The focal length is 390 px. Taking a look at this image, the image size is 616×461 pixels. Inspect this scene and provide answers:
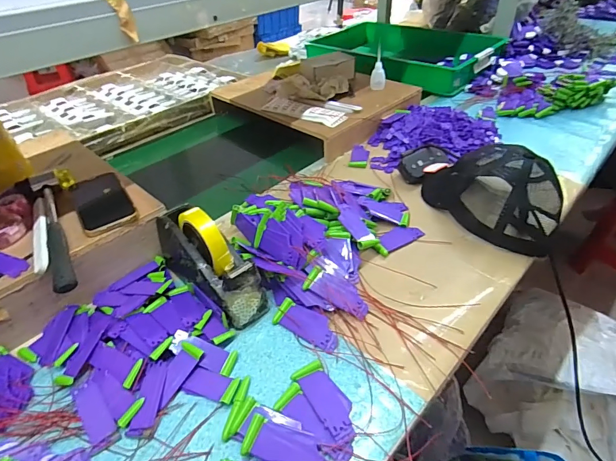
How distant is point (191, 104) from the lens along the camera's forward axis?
3.411ft

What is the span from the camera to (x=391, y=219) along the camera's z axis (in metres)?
0.645

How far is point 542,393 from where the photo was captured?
104.9 centimetres

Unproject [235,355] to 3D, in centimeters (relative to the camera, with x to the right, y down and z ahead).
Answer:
(-8.6, 14.8, 47.2)

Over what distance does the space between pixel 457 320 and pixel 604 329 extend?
2.910 feet

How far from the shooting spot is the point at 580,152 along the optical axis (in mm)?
820

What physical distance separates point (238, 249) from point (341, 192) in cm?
20.3

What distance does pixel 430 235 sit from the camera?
0.631 metres

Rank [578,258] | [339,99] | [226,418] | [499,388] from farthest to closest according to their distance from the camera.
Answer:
[578,258] → [499,388] → [339,99] → [226,418]

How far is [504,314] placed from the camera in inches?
49.82

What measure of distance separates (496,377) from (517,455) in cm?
28.9

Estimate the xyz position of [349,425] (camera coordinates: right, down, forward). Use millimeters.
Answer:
(42, 196, 403)

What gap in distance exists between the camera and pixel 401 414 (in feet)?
1.369

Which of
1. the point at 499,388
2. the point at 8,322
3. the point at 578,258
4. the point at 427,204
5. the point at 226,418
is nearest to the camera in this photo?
the point at 226,418

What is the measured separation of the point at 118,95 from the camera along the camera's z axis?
3.690ft

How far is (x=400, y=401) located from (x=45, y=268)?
0.440m

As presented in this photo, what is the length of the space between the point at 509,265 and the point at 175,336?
0.467 metres

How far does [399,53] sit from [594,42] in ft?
2.092

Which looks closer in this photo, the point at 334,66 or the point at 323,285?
the point at 323,285

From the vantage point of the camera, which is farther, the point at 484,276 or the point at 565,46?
the point at 565,46

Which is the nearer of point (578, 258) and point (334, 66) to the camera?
point (334, 66)

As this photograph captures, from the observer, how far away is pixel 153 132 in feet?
3.215

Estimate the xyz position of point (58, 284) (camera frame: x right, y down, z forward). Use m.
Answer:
(-0.284, 0.061, 0.444)
